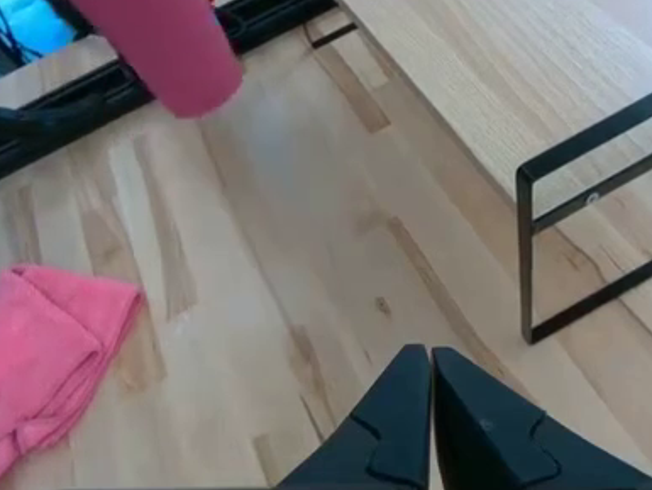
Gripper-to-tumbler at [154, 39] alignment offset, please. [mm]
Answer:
Translate 155 mm left and 73 mm up.
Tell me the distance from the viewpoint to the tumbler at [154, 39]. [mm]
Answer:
About 337 mm from the camera.
